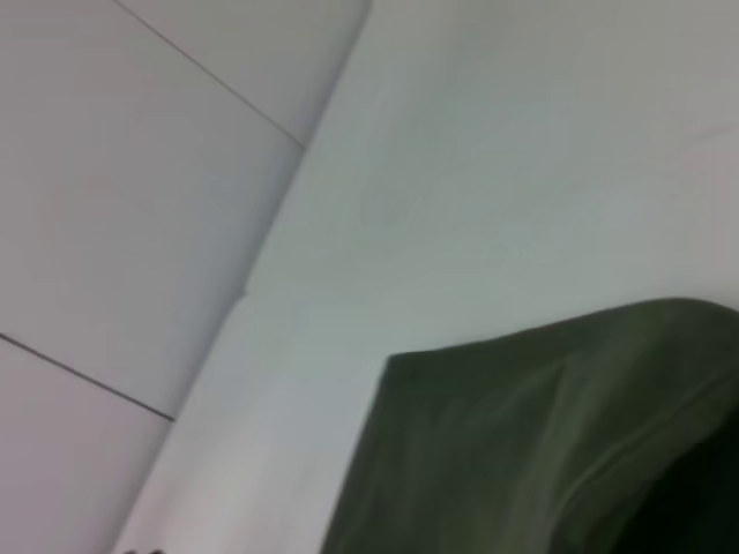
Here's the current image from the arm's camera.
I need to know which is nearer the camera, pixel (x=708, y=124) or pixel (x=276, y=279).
pixel (x=708, y=124)
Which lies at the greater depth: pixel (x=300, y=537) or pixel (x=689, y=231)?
pixel (x=300, y=537)
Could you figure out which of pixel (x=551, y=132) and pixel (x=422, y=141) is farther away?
pixel (x=422, y=141)
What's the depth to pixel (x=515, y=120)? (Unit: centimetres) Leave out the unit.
52.7
